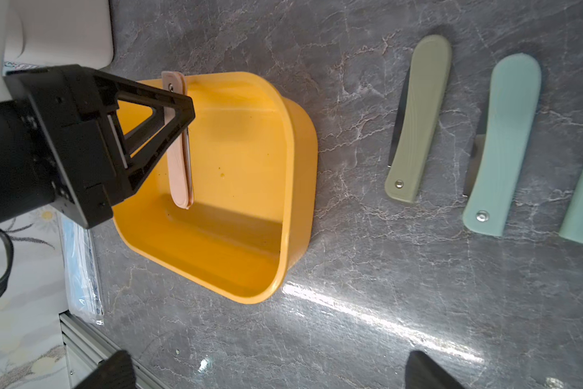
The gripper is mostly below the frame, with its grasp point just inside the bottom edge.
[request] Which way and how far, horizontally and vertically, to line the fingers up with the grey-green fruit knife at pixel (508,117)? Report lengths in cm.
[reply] Right by 13.5 centimeters, then up by 6.1 centimeters
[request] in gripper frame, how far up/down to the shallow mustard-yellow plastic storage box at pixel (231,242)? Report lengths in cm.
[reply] Down by 7.9 centimeters
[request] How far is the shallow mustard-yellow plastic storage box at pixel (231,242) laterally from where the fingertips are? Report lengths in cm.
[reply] Left by 3.9 centimeters
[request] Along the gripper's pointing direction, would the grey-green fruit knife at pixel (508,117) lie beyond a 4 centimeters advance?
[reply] Yes
